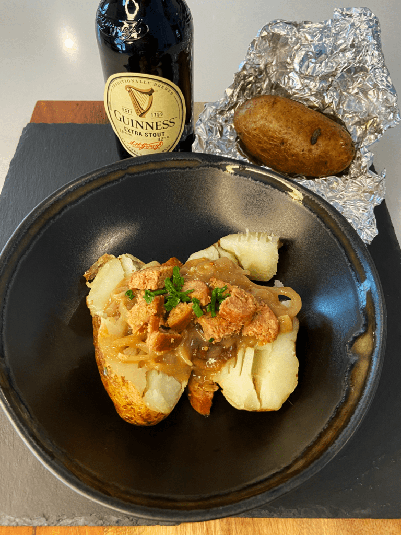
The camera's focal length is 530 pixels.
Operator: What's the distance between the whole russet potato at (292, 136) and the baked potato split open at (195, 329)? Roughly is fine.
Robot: About 0.22 m apart.
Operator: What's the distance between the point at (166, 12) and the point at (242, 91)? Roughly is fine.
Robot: About 0.17 m apart.
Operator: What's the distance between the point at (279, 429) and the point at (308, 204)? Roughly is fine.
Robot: About 0.16 m apart.
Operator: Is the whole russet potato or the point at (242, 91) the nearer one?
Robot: The whole russet potato, by the look of it.
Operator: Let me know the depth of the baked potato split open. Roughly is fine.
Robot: It's about 0.35 m away.
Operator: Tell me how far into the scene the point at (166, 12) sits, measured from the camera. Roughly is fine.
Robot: Around 0.39 m.
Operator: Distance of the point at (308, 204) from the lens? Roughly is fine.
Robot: It's roughly 0.38 m from the lens.
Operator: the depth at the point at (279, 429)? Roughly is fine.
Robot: The point at (279, 429) sits about 0.35 m away.
